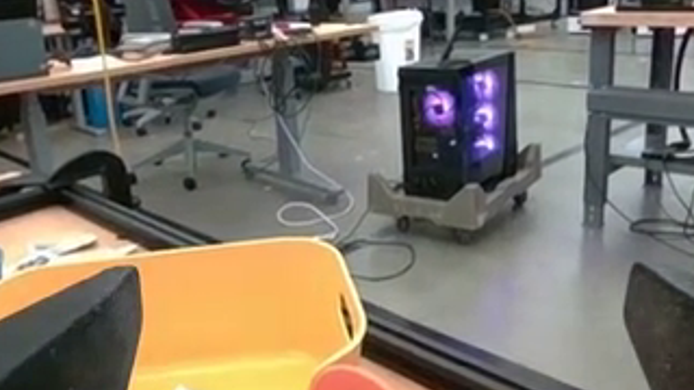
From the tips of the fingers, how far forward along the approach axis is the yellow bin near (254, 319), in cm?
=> 29.0 cm
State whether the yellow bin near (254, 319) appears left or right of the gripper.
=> left
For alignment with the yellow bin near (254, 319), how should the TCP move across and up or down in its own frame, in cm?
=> left by 4.8 cm, then down by 19.3 cm
